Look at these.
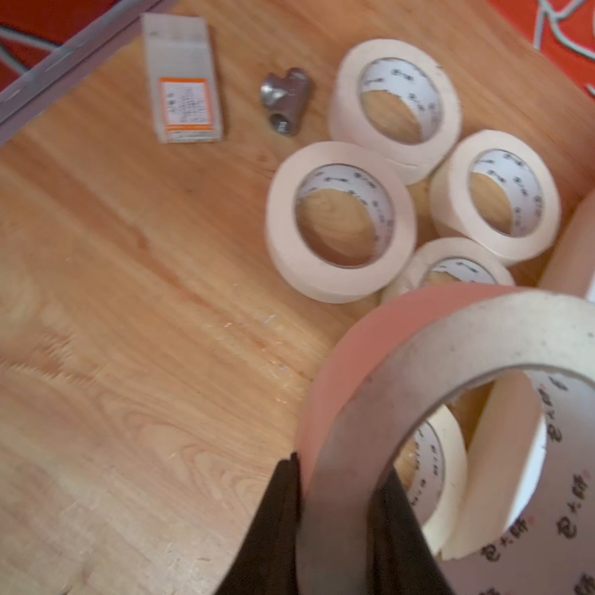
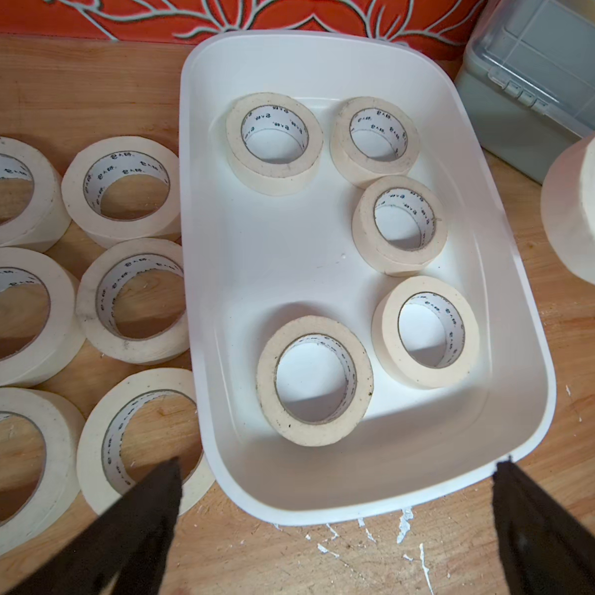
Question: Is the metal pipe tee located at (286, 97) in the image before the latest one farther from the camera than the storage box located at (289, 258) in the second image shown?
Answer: nope

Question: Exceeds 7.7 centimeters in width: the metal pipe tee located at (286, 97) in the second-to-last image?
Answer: nope

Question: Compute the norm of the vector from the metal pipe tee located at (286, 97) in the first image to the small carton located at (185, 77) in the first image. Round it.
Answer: about 8 centimeters

